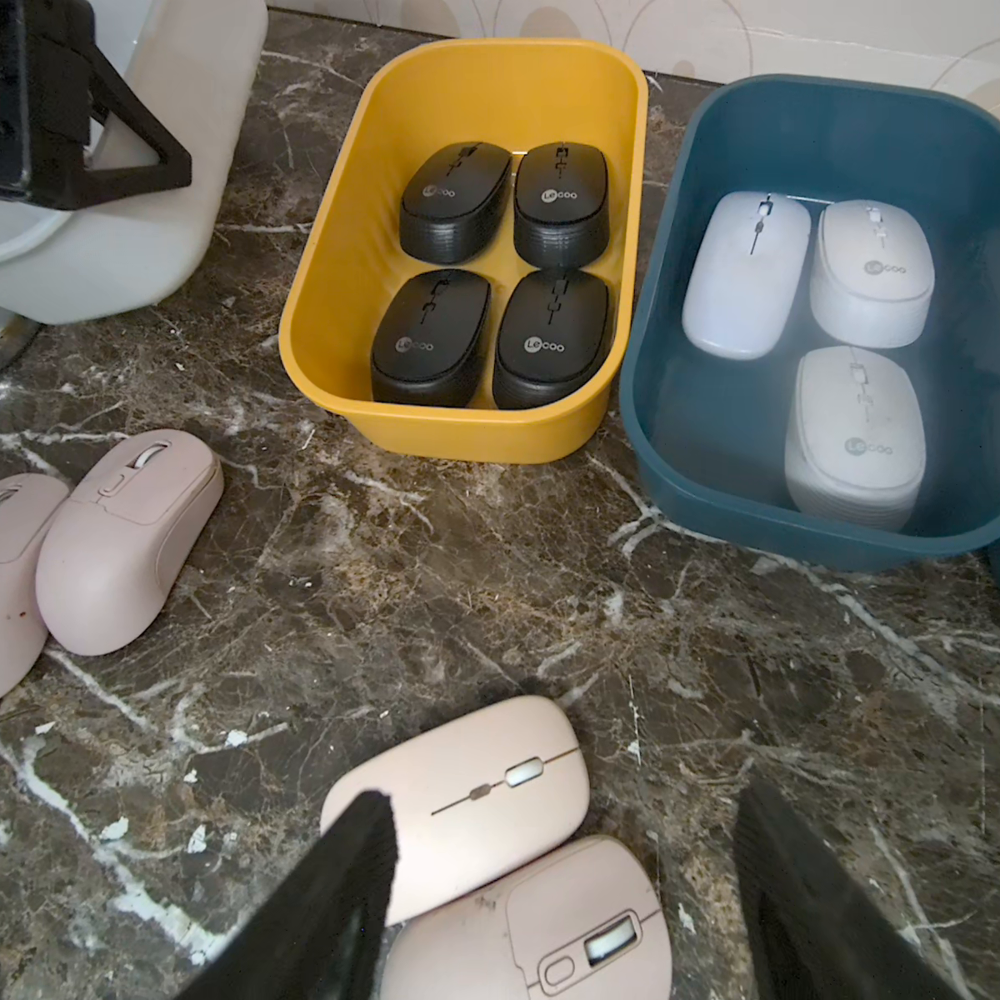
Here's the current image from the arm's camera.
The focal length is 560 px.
Operator: Would a 60 centimetres forward shift leave the gripper's fingertips short of the dark teal plastic box at column 831, row 140?
Robot: no
Operator: To get to the yellow plastic box at column 520, row 95 in this view, which way must the dark teal plastic box at column 831, row 140 slide, left or right?
Robot: left
Operator: Does a forward translation of 15 centimetres carry the gripper's fingertips past the point level with the yellow plastic box at column 520, row 95?
Robot: no
